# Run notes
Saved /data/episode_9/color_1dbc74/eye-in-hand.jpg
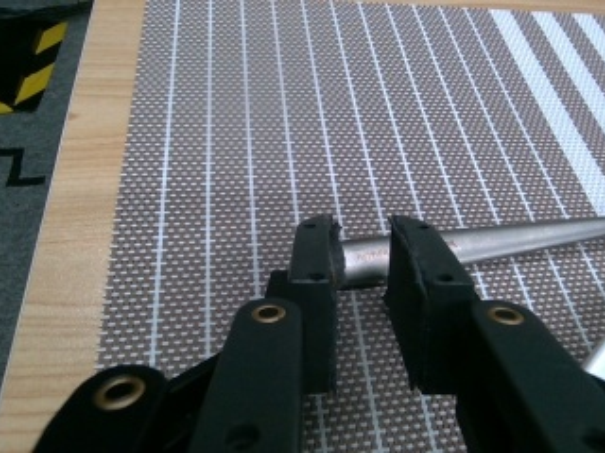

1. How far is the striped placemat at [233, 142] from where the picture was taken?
13.5 centimeters
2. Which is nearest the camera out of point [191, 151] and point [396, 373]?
Point [396, 373]
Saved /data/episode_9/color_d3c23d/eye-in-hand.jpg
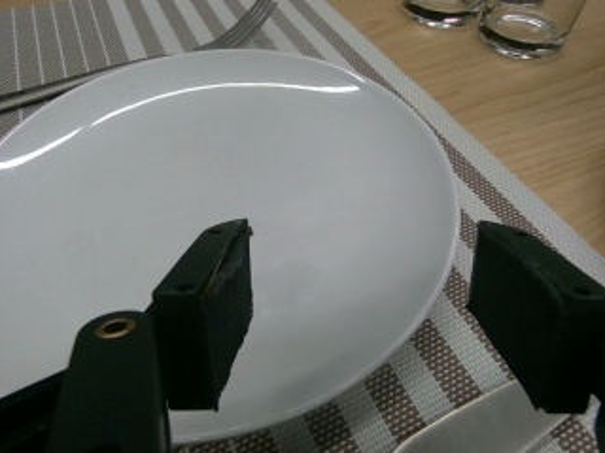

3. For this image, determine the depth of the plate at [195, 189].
18.7 centimeters
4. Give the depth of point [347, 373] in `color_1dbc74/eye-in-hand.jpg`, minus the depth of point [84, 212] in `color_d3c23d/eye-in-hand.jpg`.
-7.8 centimeters
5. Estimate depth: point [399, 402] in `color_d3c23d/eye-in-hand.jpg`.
13.3 centimeters
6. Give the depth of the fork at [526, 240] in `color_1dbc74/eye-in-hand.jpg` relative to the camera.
12.2 centimeters
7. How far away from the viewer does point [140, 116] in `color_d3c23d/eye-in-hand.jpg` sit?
21.7 centimeters
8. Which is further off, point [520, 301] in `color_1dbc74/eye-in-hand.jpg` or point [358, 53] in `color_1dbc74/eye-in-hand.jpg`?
Point [358, 53] in `color_1dbc74/eye-in-hand.jpg`
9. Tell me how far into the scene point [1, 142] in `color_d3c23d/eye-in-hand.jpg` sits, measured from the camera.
18.9 centimeters
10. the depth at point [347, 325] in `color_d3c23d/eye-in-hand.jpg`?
14.2 centimeters
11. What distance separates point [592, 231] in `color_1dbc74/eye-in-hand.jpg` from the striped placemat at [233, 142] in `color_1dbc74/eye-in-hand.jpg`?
11.9 centimeters
